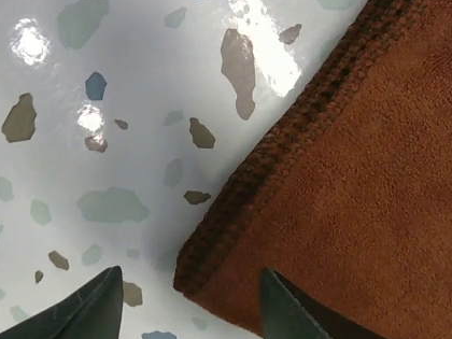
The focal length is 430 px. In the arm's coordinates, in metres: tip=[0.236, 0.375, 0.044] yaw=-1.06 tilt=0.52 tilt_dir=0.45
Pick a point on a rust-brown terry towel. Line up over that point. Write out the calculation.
Rust-brown terry towel: at (382, 196)
Going straight down, the gripper lands at: (188, 253)
Offset right in the image ≈ 0.074 m
Offset up in the image ≈ 0.023 m
Image right, in the arm's axes = (cos(yaw), sin(yaw)) = (cos(-1.06), sin(-1.06)) = (0.489, -0.872)
Image up, in the arm's axes = (-sin(yaw), cos(yaw)) = (0.872, 0.489)
Move = offset right * image right + offset up * image up = 0.074 * (0.489, -0.872) + 0.023 * (0.872, 0.489) = (0.056, -0.053) m
Target = tip + move = (0.236, 0.375) + (0.056, -0.053) = (0.292, 0.322) m
Distance to move = sqrt(0.056^2 + (-0.053)^2) = 0.077 m
Lined up before moving (within 0.02 m)? 0.077 >= 0.02, so no
